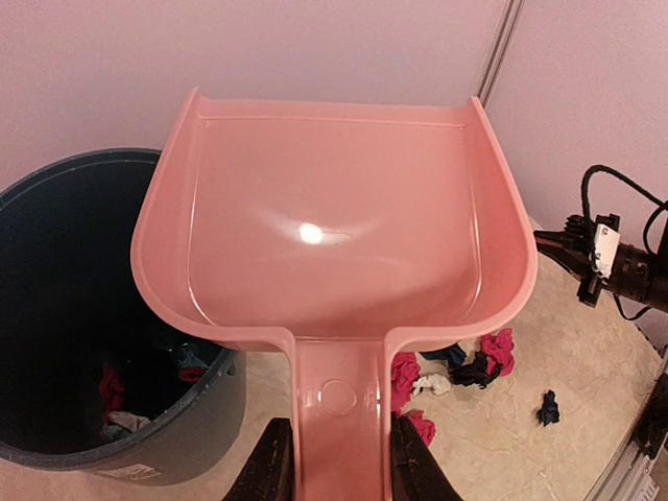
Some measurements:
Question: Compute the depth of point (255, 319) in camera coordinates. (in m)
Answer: 0.135 m

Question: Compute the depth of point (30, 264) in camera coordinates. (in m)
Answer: 0.252 m

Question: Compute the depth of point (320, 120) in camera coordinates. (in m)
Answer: 0.164 m

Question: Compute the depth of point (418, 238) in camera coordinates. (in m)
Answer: 0.148 m

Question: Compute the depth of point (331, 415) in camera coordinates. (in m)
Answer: 0.085 m

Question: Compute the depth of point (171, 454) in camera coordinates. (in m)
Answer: 0.186 m

